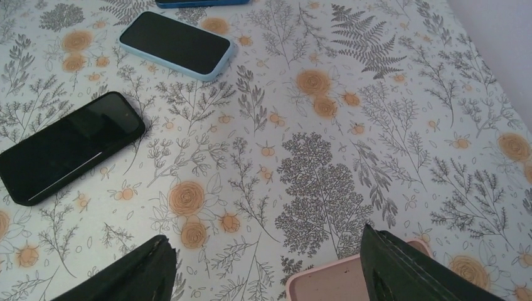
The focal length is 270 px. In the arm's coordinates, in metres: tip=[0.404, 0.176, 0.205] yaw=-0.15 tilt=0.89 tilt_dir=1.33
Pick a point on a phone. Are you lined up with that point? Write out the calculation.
Phone: at (56, 155)
Going straight down, the gripper lands at: (256, 268)
Offset right in the image ≈ -0.228 m
Offset up in the image ≈ 0.114 m
Image right, in the arm's axes = (cos(yaw), sin(yaw)) = (cos(-0.15), sin(-0.15)) = (0.989, -0.149)
Image up, in the arm's axes = (-sin(yaw), cos(yaw)) = (0.149, 0.989)
Move = offset right · image right + offset up · image up = -0.228 · (0.989, -0.149) + 0.114 · (0.149, 0.989) = (-0.209, 0.147) m
Target = tip + move = (0.404, 0.176) + (-0.209, 0.147) = (0.195, 0.323) m
Distance to move = √((-0.209)² + 0.147²) = 0.256 m
Lined up (within 0.02 m)? 0.256 ≥ 0.02, so no
